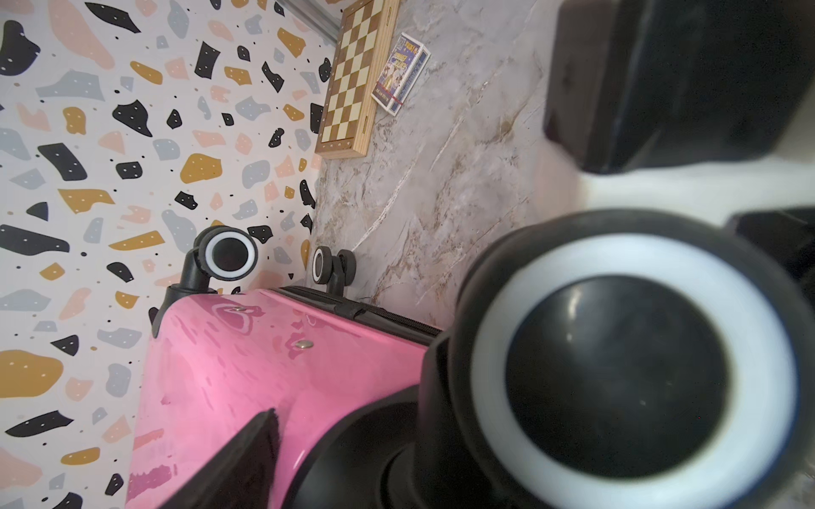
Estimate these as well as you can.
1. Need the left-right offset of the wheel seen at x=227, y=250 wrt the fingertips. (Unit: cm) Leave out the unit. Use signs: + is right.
-17.4
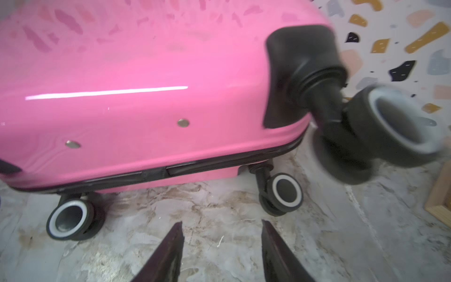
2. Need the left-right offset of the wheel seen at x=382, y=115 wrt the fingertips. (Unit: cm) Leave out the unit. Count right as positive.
9.5
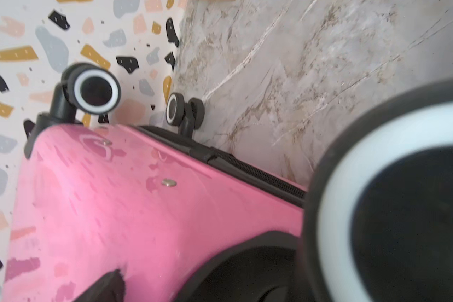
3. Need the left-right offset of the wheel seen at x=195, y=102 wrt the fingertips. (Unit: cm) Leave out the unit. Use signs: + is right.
-8.1
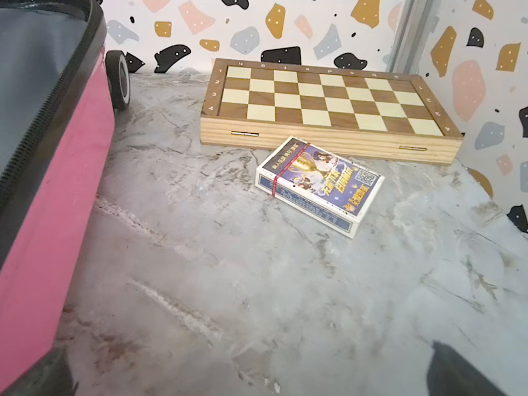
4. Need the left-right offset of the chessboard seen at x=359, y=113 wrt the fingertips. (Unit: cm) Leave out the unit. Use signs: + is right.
10.2
